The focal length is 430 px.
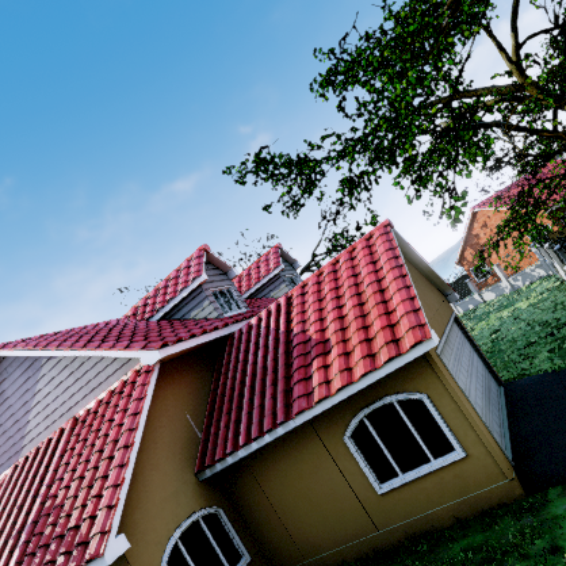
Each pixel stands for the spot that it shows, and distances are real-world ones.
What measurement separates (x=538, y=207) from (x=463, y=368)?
923 cm

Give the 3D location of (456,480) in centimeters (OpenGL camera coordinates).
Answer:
(331, -376, -790)

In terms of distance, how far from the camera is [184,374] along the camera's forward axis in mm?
11593

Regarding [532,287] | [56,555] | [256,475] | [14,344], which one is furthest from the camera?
[532,287]

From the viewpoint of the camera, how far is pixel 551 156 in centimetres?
1458

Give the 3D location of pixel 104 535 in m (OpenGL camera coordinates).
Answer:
(-3.08, -4.41, -7.47)

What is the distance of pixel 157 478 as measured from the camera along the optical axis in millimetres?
9136

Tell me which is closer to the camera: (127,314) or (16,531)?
(16,531)

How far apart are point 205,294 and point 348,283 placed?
6.00m

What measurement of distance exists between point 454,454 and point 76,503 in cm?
759

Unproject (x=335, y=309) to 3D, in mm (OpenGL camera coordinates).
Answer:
(1228, -646, -9987)

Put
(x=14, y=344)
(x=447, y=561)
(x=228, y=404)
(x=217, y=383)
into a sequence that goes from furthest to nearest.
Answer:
1. (x=14, y=344)
2. (x=217, y=383)
3. (x=228, y=404)
4. (x=447, y=561)

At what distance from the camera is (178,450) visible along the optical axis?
32.7 feet

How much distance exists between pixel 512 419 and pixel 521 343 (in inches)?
298

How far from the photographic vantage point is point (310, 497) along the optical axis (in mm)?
9270

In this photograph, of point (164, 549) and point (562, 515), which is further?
point (164, 549)

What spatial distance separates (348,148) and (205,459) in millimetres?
10912

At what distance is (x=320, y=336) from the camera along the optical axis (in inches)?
383

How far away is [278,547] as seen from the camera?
9.75 meters

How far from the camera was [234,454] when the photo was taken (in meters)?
9.41

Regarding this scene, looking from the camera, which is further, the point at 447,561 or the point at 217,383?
the point at 217,383

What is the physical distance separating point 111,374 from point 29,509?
11.9ft

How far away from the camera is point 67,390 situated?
1236 cm
